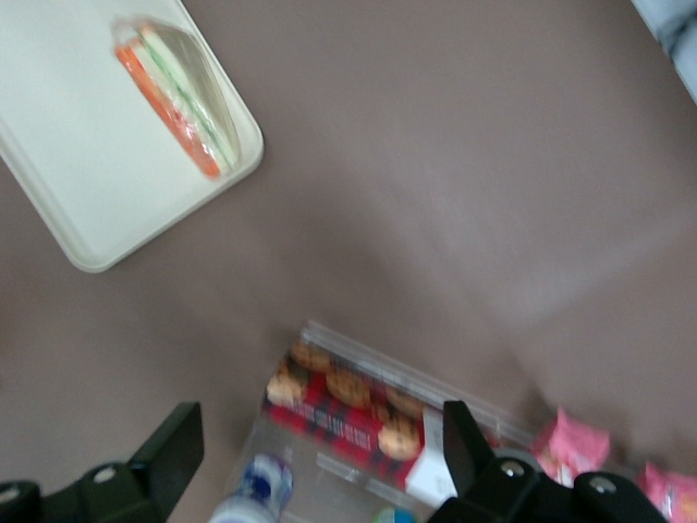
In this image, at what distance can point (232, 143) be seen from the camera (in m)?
0.44

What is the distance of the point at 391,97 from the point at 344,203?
11.8cm

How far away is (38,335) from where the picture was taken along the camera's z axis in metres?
0.50

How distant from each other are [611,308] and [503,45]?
0.957 ft

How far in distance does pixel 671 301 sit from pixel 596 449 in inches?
6.81

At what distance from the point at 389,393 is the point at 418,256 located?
0.14m

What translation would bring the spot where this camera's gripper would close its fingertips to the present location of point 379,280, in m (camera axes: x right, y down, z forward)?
(0.038, -0.033, 0.300)

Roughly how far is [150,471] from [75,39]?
1.708 ft

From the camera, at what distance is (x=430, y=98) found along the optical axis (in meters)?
0.43

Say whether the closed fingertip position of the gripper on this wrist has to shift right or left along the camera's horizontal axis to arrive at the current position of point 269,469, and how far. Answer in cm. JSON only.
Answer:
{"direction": "left", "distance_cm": 6.5}

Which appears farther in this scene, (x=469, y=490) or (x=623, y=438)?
(x=623, y=438)

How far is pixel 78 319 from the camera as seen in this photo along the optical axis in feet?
1.62

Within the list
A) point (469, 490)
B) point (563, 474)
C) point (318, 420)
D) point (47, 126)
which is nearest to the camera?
point (469, 490)

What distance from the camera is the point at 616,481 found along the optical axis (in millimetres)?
89

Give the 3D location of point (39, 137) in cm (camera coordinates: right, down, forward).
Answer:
(-35.5, -14.1, 47.0)

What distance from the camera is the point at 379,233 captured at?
449mm

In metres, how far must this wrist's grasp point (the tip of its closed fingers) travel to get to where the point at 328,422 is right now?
0.22

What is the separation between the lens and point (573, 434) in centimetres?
39.2

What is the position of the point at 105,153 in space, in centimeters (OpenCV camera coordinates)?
(-27.8, -12.2, 46.5)

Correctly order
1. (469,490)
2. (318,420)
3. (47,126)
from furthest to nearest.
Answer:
(47,126), (318,420), (469,490)

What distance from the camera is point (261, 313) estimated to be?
47.2 centimetres

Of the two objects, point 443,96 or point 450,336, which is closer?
point 443,96

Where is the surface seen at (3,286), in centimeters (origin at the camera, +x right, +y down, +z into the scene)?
(-41.9, 2.9, 49.8)

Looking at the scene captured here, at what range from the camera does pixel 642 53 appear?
403 mm

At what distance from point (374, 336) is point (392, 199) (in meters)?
0.15

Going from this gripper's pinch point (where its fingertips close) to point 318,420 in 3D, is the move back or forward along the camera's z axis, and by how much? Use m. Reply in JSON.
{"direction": "forward", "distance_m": 0.203}
